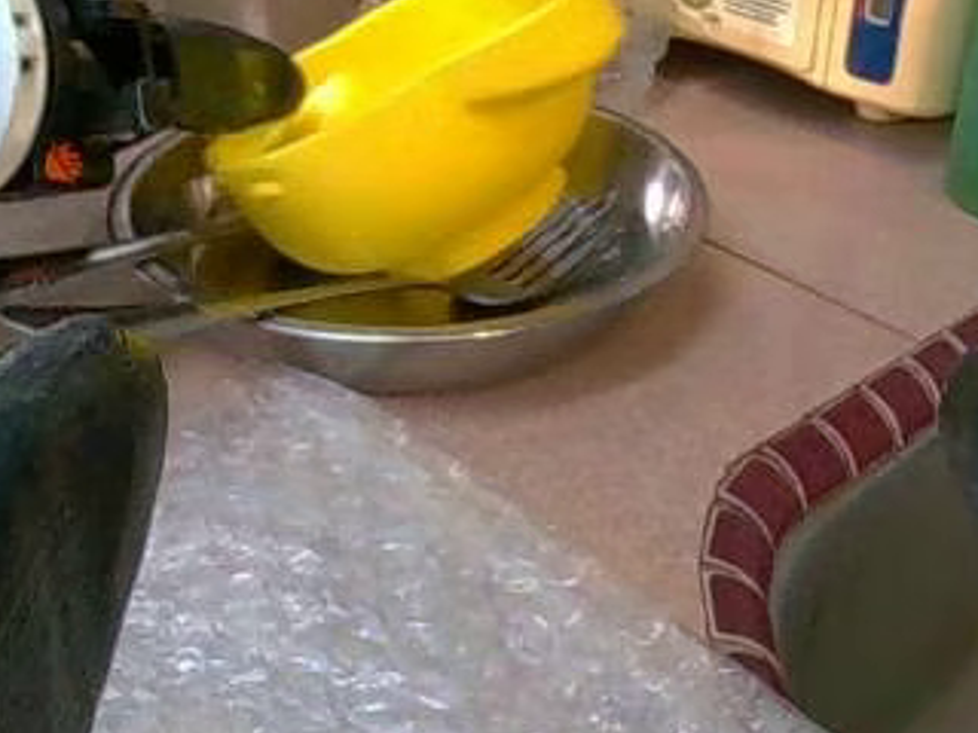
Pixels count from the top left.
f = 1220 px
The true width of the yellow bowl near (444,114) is 104 millimeters.
